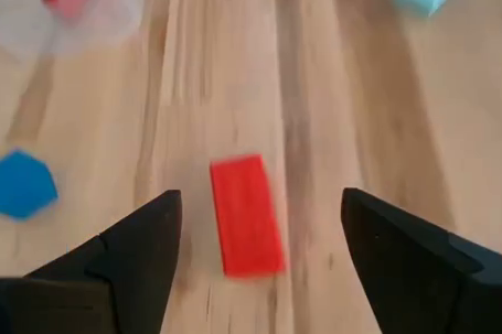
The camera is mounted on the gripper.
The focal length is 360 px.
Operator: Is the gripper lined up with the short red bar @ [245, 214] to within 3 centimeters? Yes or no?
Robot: No.
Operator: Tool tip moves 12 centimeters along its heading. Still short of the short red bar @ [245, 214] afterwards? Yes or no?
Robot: No.
